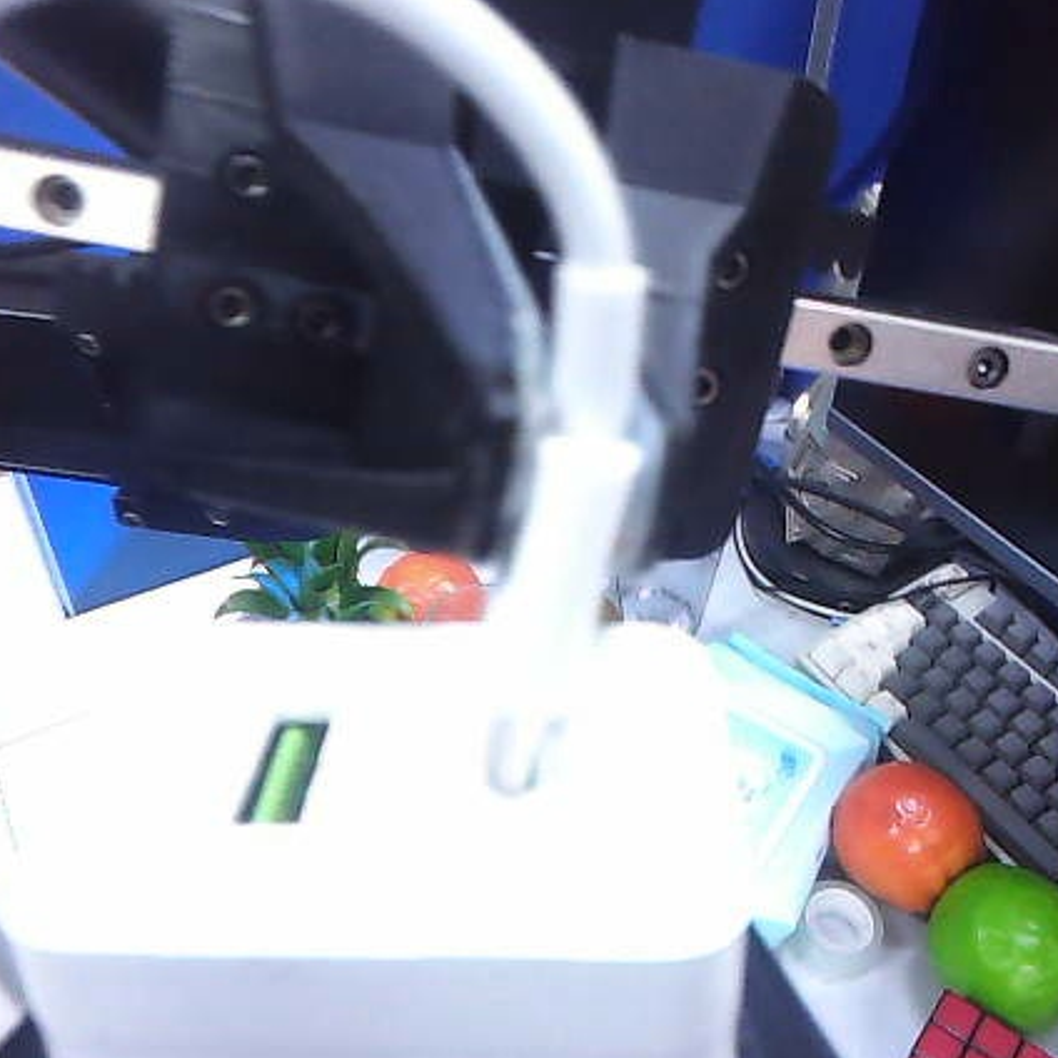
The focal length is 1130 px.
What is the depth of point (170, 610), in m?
0.79
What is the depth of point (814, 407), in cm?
78.8
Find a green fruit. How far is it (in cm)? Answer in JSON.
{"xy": [1014, 941], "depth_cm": 54.7}
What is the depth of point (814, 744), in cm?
66.3
